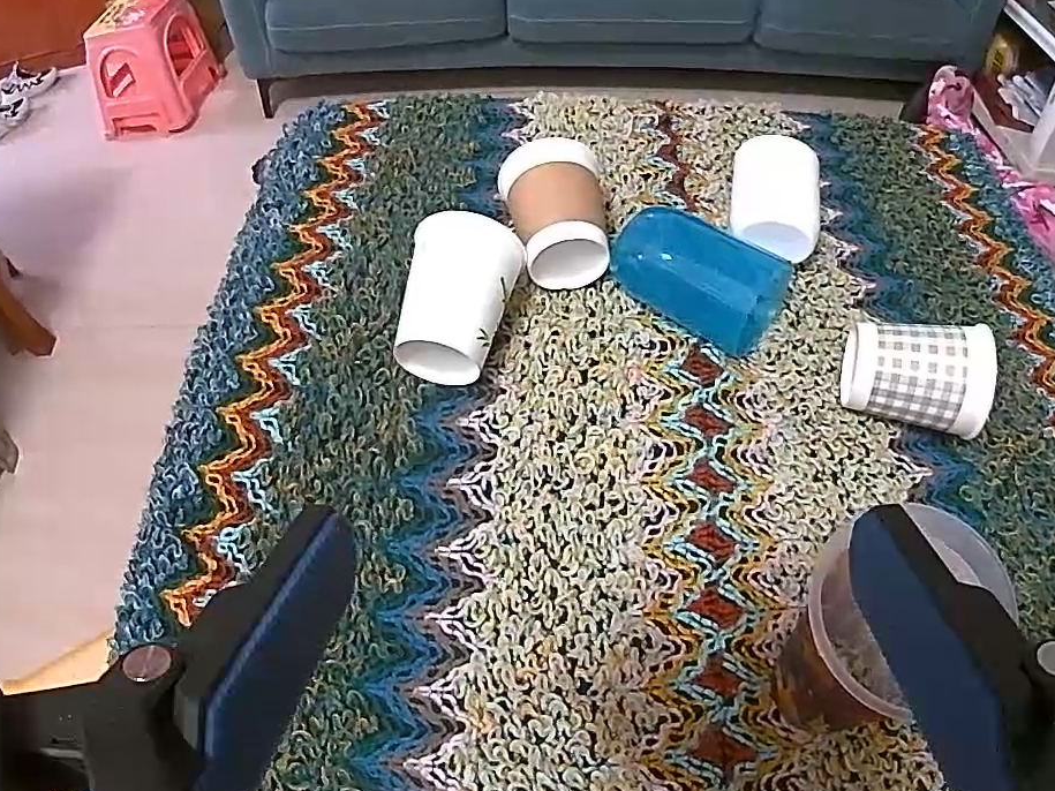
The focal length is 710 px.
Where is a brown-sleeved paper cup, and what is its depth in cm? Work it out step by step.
Pixel: (551, 195)
Endpoints: (541, 138), (571, 289)
Size in the image = √((571 − 541)² + (289 − 138)²) = 154 px
Actual size ≈ 10.1 cm
Distance from the camera = focal length × actual size ÷ size in the image = 710 × 10.1 ÷ 154 = 46.6 cm
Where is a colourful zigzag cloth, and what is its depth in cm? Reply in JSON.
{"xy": [539, 767], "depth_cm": 27.9}
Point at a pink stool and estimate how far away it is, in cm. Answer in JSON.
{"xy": [155, 70], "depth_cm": 151.8}
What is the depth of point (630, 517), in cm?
36.7
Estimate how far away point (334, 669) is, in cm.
30.1
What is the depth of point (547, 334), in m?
0.44
